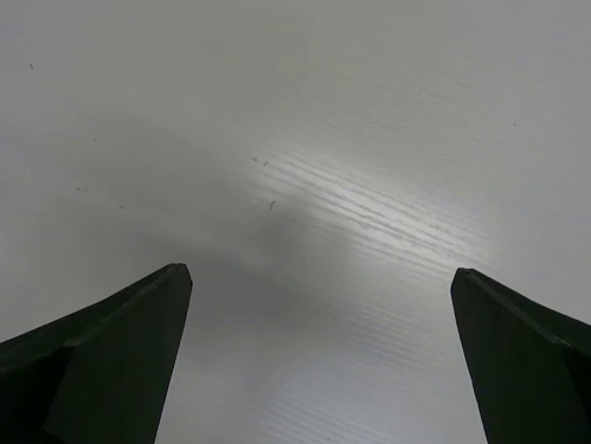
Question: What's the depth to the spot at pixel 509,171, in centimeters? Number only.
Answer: 29.0

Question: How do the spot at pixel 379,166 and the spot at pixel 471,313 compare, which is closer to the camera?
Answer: spot at pixel 471,313

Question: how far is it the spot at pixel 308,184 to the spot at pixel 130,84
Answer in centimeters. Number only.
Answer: 12.4

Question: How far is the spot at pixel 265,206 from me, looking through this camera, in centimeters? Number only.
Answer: 29.0

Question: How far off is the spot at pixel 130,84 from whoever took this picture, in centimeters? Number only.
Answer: 28.8

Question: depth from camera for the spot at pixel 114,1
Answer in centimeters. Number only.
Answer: 28.6

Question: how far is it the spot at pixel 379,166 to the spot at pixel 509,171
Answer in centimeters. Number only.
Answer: 8.5

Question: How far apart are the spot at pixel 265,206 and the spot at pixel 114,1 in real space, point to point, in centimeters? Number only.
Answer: 15.5

